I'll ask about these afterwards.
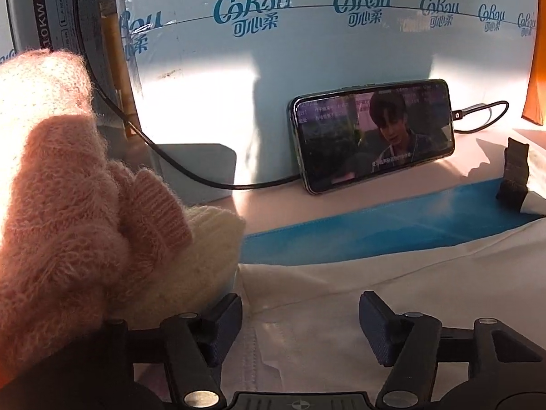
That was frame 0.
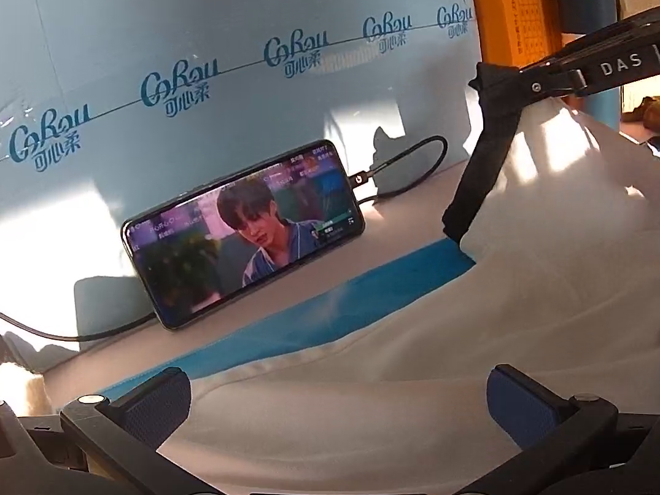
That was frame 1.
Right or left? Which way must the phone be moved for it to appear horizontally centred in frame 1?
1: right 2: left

1

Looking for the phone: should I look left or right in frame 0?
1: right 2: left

1

